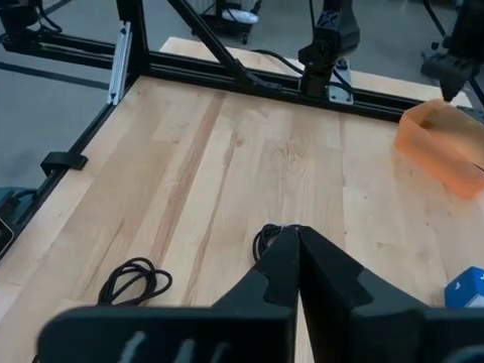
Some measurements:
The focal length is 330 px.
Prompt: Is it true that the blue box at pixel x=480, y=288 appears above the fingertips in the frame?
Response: no

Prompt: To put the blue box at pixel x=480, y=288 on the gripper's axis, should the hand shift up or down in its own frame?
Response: down

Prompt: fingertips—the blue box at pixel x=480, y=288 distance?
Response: 0.358 meters

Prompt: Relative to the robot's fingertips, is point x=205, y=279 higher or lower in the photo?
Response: lower

